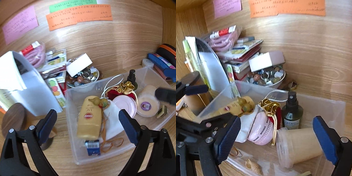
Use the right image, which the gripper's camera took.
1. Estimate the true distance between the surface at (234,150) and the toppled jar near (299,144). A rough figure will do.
Looks like 5 inches.
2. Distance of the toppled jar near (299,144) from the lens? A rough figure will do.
The camera is 5 inches from the toppled jar near (299,144).
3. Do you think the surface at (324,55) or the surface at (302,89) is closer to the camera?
The surface at (324,55) is in front.
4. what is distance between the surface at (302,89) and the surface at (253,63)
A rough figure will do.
Around 6 inches.
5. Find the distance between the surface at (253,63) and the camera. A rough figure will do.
Around 11 inches.
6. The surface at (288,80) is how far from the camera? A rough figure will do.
13 inches from the camera.
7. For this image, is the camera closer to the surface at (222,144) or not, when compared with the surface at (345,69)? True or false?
True.
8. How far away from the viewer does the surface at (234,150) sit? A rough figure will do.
The camera is 8 inches from the surface at (234,150).
